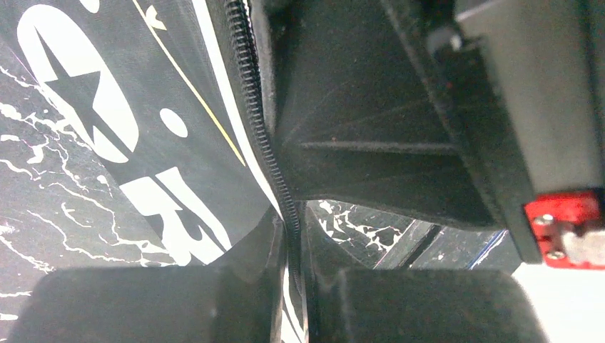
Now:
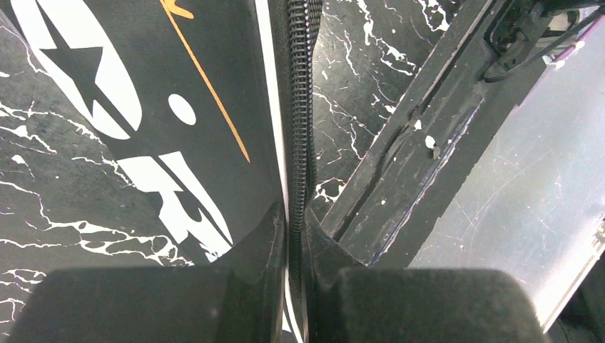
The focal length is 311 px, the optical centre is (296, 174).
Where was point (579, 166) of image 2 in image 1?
out of view
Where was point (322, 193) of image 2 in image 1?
[375, 240]
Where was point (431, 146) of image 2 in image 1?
hidden
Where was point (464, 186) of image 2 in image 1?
hidden
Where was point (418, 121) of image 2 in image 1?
hidden
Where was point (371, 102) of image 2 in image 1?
hidden
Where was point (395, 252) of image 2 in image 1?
hidden
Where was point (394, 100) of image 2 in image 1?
hidden
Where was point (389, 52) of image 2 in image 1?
hidden
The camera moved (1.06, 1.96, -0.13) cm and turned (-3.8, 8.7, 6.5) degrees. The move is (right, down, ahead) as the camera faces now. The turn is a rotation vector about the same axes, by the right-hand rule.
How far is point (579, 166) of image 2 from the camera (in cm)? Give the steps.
Same point in image 1: out of view, so can't triangulate
Depth ≈ 50.0 cm
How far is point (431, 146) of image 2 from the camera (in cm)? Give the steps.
Same point in image 1: hidden, so can't triangulate
Depth ≈ 37.0 cm
